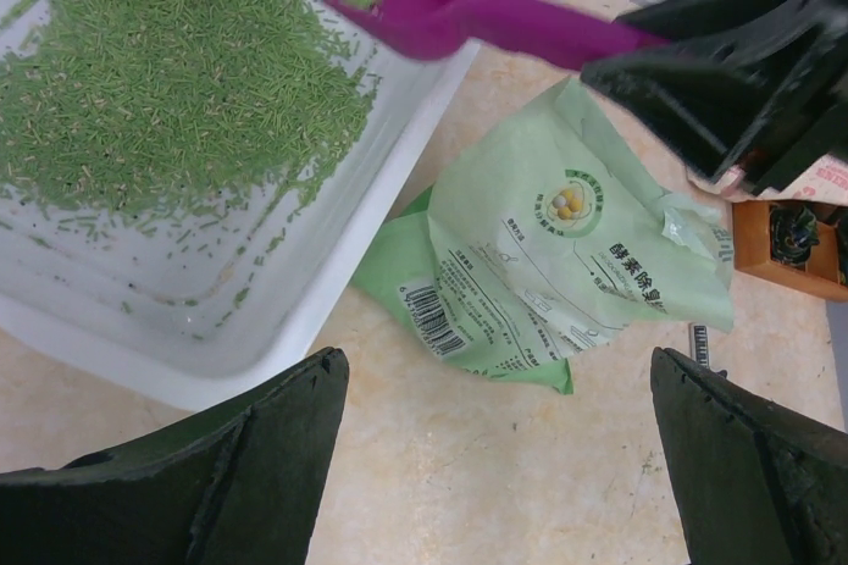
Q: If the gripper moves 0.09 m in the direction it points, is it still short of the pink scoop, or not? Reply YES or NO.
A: YES.
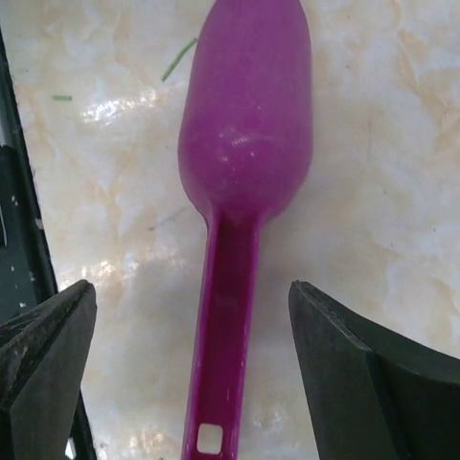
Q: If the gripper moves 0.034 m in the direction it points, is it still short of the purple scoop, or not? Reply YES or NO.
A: YES.
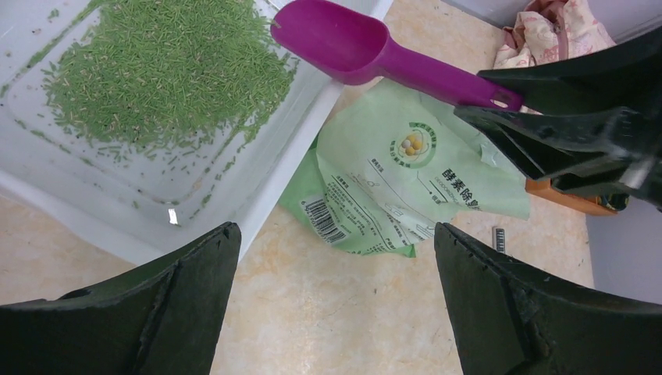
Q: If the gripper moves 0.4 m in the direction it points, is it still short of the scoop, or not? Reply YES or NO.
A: NO.
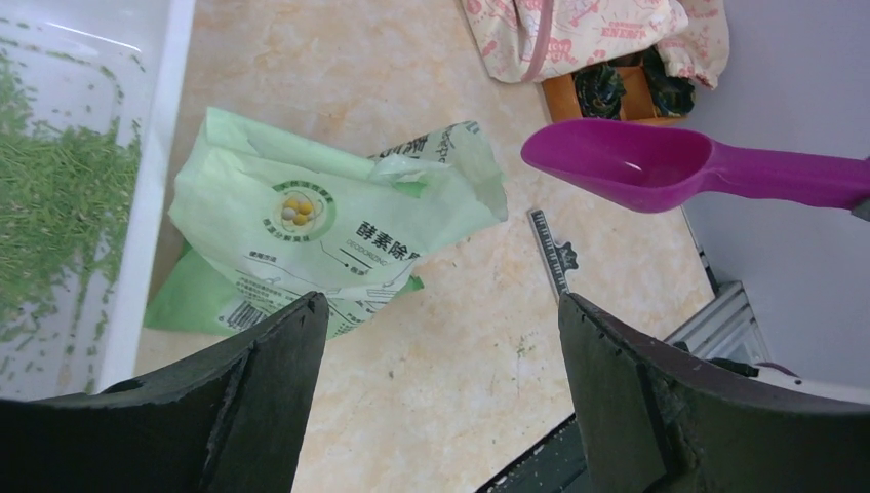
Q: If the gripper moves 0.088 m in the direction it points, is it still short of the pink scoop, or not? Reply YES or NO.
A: YES.
